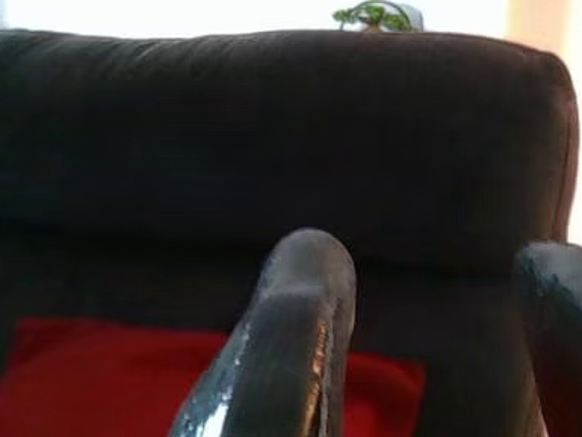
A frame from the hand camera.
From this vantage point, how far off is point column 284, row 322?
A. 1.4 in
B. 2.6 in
B
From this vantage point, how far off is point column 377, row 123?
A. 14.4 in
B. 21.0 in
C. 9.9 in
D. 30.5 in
B
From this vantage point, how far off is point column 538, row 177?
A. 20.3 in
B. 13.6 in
A
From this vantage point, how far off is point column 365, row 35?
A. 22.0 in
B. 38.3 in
A
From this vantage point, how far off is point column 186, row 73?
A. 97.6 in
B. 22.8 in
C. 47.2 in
B
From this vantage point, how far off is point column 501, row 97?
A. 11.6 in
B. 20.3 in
B
